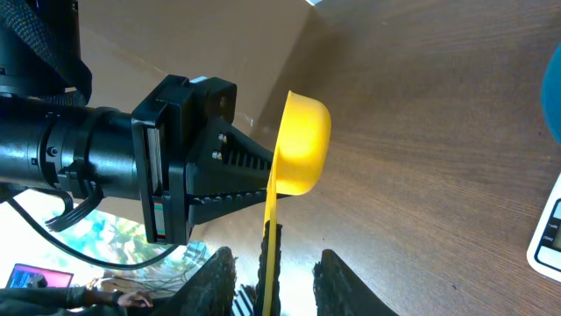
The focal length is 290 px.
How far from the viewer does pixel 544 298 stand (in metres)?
0.228

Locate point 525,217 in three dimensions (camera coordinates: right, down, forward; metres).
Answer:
(0.226, 0.054, 0.258)

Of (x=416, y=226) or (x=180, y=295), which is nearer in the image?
(x=180, y=295)

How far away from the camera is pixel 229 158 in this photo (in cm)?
19.1

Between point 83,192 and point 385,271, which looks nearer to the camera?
point 83,192

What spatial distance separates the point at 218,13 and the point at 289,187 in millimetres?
782

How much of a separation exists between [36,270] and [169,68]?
2.117 meters

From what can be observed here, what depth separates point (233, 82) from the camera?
846mm

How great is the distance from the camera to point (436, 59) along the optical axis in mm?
413

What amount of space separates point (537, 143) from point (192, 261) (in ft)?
8.886

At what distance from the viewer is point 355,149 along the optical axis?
1.562 feet

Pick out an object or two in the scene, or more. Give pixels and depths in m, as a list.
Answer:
- scoop (305, 144): 0.155 m

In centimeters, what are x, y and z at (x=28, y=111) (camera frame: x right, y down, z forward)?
(-14.7, -2.7, 16.6)

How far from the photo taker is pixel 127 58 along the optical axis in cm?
73.0

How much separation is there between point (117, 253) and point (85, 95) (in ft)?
8.700

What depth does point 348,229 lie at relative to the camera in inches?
16.54

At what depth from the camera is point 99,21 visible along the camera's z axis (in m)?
0.693

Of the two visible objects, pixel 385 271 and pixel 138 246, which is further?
pixel 138 246
